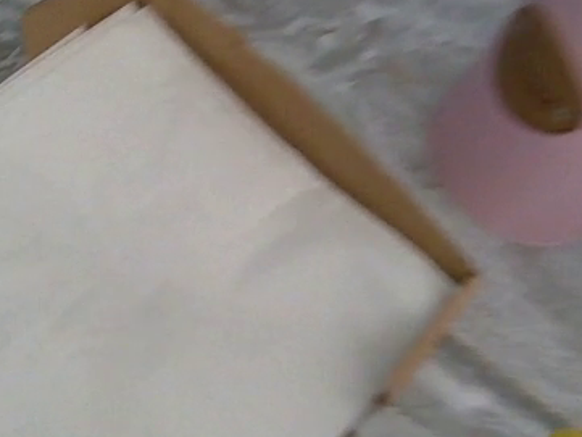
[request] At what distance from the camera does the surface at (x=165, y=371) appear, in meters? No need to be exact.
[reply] roughly 0.23 meters
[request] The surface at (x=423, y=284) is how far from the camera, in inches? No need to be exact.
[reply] roughly 10 inches
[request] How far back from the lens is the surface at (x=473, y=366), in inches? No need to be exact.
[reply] roughly 12 inches
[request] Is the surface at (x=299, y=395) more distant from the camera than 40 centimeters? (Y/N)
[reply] N
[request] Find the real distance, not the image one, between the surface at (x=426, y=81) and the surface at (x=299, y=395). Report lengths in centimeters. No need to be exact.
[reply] roughly 21 centimeters
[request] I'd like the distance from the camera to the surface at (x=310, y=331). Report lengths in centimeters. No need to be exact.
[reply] roughly 25 centimeters
